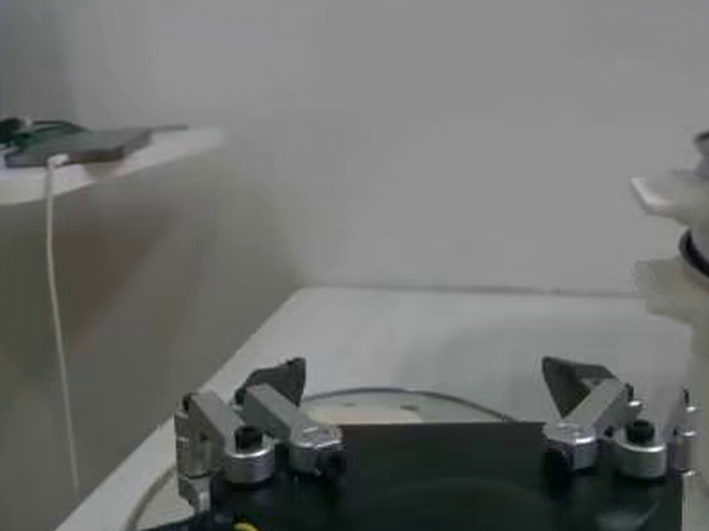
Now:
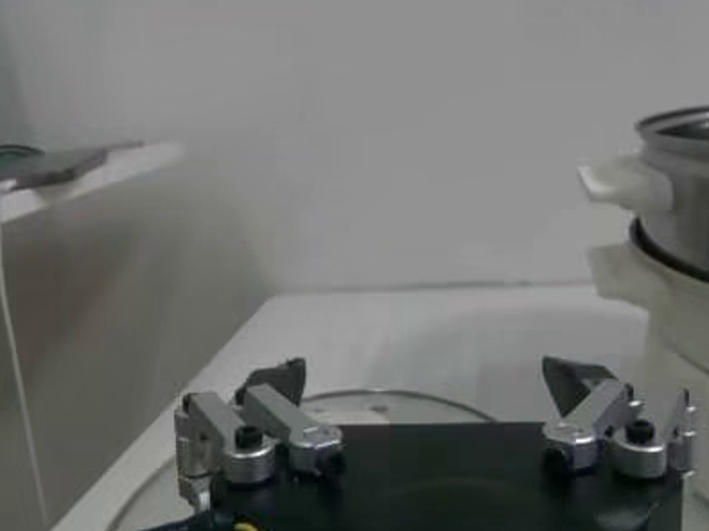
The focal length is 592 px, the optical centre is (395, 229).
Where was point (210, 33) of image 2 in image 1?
[258, 20]
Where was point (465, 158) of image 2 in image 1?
[505, 161]
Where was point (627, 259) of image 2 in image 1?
[677, 275]
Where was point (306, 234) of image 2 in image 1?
[339, 226]
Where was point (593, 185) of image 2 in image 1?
[648, 197]
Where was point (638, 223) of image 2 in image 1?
[688, 238]
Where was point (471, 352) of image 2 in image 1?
[500, 357]
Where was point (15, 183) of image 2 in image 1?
[66, 158]
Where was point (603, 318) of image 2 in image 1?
[637, 332]
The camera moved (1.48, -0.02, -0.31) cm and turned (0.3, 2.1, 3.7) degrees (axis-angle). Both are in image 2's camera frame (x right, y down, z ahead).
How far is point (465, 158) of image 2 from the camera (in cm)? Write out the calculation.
In image 1: (505, 161)
Lens distortion: small
Corrected for the turn = (505, 161) rotated by (-0.3, -2.1, -3.7) degrees = (478, 158)
Disparity in x = 478 - 465 = 13 px
Pixels from centre = 478 - 395 = 83 px
Depth = (focal length · move right - pixels from centre · move ahead) / disparity = (592 · 1.48 - 83 · (-0.31)) / 13 = (876.16 - (-25.73)) / 13 = 901.89 / 13 = 69.4 cm
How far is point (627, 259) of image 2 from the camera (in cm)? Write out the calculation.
In image 1: (677, 275)
Lens distortion: small
Corrected for the turn = (677, 275) rotated by (-0.3, -2.1, -3.7) degrees = (653, 260)
Disparity in x = 653 - 627 = 26 px
Pixels from centre = 653 - 395 = 258 px
Depth = (focal length · move right - pixels from centre · move ahead) / disparity = (592 · 1.48 - 258 · (-0.31)) / 26 = (876.16 - (-79.98)) / 26 = 956.14 / 26 = 36.8 cm
